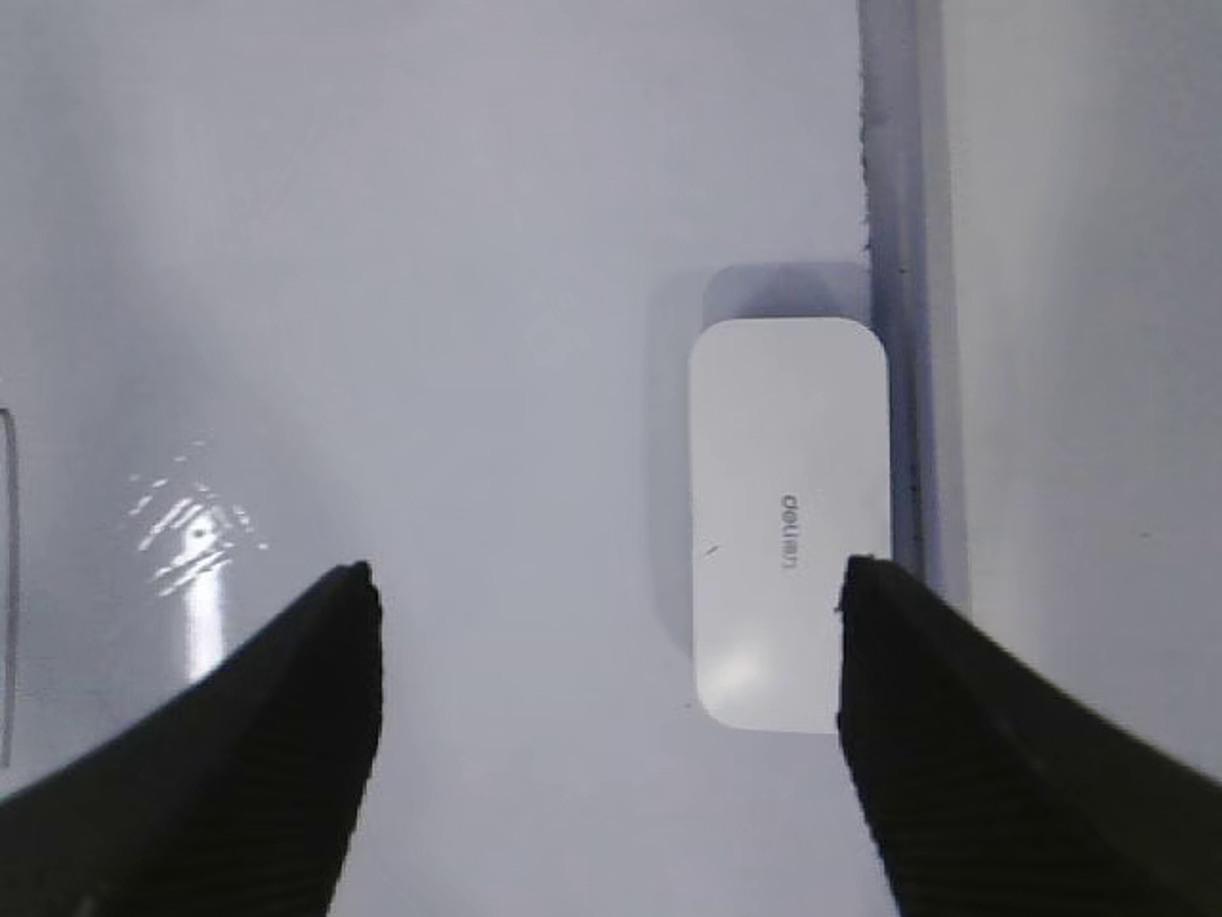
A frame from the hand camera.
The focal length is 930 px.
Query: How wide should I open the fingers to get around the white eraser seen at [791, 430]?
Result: About 6.0 cm, judging by the image.
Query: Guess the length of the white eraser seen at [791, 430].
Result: Around 13.1 cm, longest side.
